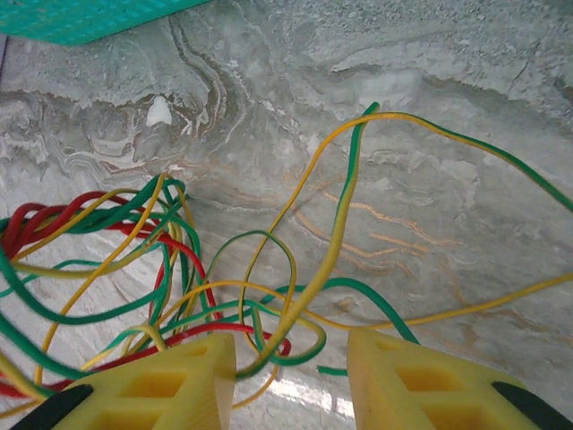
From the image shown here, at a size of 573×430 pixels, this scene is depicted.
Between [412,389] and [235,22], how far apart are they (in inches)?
7.10

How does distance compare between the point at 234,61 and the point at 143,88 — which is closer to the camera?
the point at 234,61

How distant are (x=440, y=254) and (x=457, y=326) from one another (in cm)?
2.6

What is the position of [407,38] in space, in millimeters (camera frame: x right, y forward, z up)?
(47, 136, 69)

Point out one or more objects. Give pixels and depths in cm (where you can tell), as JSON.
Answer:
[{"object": "cables", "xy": [166, 270]}, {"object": "marbled worktop", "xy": [431, 197], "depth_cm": 12.9}]

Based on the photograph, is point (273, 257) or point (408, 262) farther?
point (273, 257)

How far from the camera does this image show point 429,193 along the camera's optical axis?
0.426 feet

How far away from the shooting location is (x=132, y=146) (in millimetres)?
215

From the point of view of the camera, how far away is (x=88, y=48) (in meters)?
0.244

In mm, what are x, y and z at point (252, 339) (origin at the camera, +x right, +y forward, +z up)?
(-17, 165, -59)

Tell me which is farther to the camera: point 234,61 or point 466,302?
point 234,61

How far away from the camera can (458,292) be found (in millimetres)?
123

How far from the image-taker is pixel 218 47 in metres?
0.184

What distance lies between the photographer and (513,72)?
11.8 centimetres

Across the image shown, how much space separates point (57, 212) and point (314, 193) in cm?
9.6

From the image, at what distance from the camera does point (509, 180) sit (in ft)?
0.385

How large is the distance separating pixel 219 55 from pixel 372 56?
0.083 meters

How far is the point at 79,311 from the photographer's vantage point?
234mm
